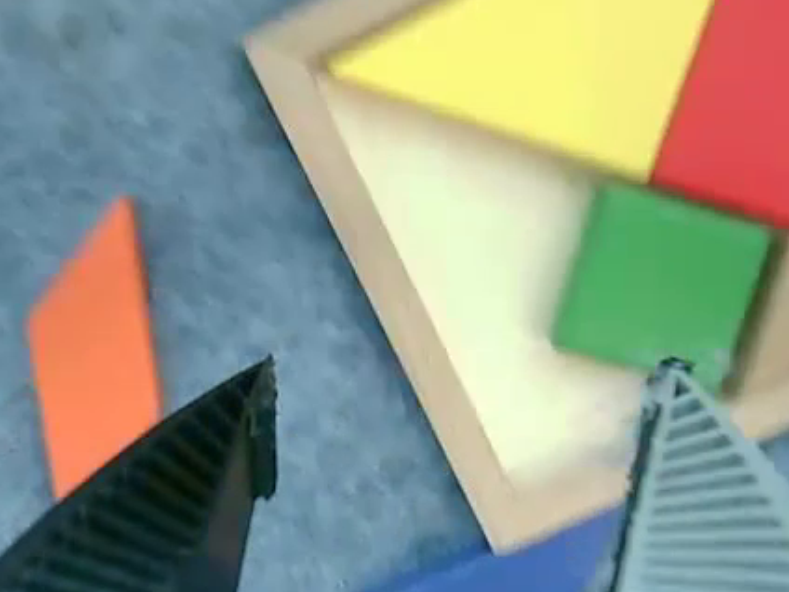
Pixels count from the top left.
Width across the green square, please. 3.7 cm
